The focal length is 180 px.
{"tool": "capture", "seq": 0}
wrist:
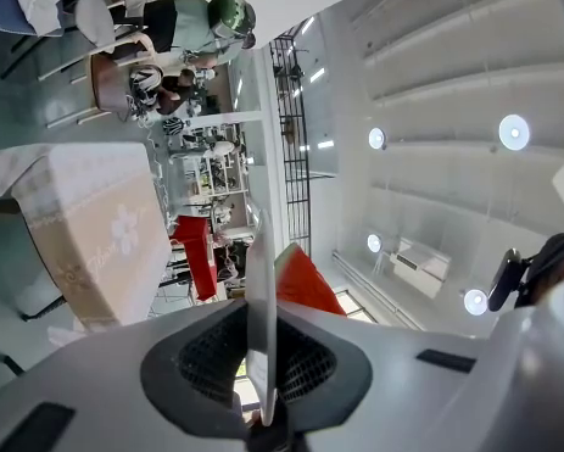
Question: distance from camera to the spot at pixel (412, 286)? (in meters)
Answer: about 4.78 m

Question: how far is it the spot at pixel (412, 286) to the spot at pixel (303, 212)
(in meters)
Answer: about 3.94 m

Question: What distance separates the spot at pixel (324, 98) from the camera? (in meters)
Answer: about 6.02 m

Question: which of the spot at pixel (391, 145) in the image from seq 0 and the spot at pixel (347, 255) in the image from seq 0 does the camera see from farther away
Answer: the spot at pixel (347, 255) in the image from seq 0

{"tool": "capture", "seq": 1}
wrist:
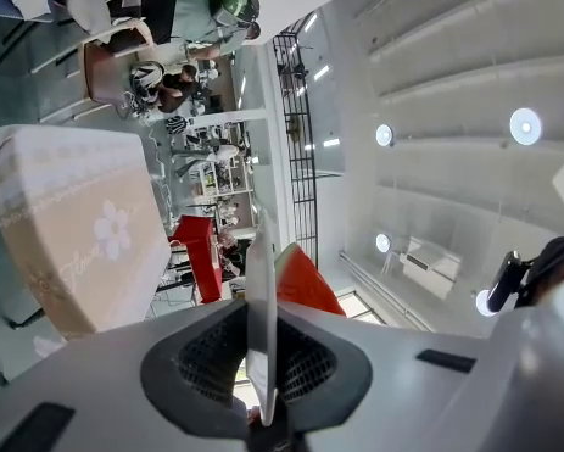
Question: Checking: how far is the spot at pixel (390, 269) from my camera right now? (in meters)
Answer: about 5.54 m

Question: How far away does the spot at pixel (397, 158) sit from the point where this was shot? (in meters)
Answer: about 5.08 m

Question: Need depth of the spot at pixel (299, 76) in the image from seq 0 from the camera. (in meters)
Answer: about 4.76 m

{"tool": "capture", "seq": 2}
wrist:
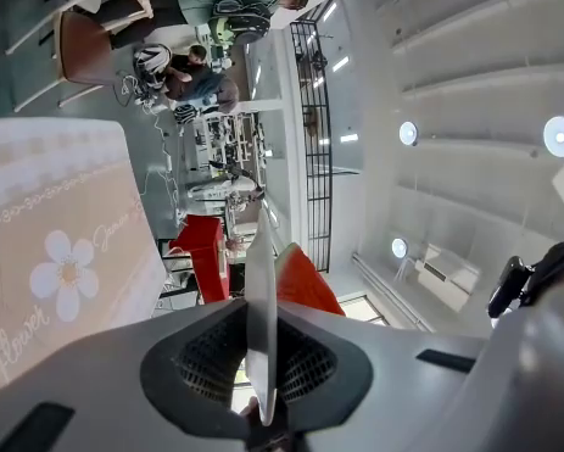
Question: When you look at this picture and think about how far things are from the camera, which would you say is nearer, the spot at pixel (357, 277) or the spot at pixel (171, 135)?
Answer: the spot at pixel (171, 135)

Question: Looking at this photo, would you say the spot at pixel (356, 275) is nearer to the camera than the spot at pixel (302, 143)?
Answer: nope

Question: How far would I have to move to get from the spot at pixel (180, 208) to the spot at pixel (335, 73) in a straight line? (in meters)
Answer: about 7.42 m

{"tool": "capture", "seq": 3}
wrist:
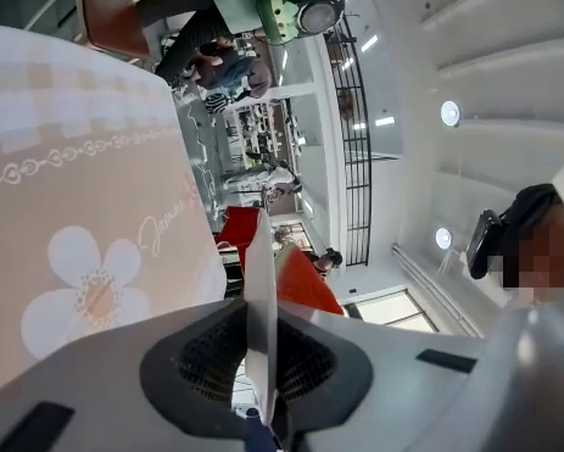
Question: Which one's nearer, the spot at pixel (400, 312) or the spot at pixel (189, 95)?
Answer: the spot at pixel (189, 95)

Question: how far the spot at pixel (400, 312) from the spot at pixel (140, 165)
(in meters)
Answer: about 6.25 m

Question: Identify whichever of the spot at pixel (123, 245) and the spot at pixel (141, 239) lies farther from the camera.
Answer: the spot at pixel (141, 239)

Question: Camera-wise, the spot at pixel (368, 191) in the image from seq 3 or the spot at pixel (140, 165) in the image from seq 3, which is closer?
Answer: the spot at pixel (140, 165) in the image from seq 3

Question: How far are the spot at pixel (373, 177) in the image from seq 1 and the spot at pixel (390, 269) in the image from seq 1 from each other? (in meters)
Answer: about 3.09 m

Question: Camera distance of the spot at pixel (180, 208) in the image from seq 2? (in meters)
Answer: about 2.58 m

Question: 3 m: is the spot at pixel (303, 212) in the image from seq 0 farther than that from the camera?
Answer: yep

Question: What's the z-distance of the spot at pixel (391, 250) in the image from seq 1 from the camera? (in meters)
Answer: about 5.26 m

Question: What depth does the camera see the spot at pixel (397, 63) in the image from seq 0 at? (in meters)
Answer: about 3.84 m

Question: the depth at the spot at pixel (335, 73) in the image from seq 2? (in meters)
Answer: about 5.69 m

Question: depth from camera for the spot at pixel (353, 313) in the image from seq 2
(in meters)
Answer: about 5.29 m

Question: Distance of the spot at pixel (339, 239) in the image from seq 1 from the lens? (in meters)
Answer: about 6.68 m

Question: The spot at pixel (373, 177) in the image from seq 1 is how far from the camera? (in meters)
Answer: about 6.09 m

